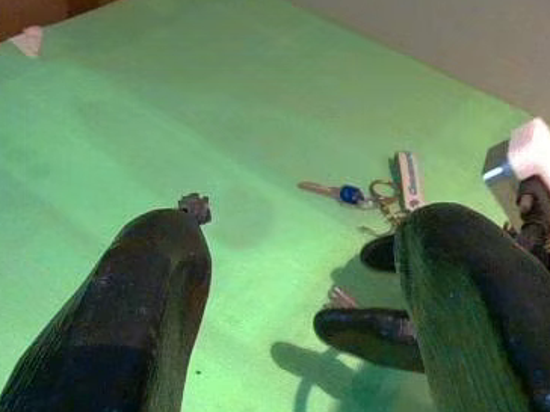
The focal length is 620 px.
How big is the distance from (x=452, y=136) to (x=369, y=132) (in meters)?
0.077

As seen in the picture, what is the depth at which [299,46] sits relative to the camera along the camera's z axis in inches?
23.94

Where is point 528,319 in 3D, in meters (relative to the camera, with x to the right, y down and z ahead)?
(0.028, 0.012, 0.069)

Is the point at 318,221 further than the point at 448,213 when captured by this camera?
Yes

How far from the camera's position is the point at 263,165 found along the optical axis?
0.463 meters

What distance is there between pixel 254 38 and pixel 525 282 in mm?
559

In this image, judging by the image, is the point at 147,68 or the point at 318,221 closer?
the point at 318,221

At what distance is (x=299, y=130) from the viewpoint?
50.3cm

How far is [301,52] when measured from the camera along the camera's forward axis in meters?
0.599

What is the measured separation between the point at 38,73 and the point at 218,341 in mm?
291

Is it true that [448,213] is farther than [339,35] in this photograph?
No

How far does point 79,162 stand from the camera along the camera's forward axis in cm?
43.2

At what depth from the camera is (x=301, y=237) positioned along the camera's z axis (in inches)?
16.34

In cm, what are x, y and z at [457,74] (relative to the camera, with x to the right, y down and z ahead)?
(18.5, -13.3, 62.6)

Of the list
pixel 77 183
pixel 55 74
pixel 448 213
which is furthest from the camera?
pixel 55 74

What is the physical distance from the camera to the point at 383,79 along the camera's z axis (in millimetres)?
589

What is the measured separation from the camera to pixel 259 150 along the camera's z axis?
0.475 meters

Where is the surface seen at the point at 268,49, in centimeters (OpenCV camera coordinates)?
(-0.6, -15.2, 59.2)

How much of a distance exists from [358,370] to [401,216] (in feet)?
0.439

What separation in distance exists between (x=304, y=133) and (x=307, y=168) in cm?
4.4

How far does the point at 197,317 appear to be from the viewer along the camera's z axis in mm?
93

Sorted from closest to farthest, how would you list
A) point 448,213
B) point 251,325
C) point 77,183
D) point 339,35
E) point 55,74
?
point 448,213 < point 251,325 < point 77,183 < point 55,74 < point 339,35

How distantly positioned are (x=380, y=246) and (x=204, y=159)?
0.151 m
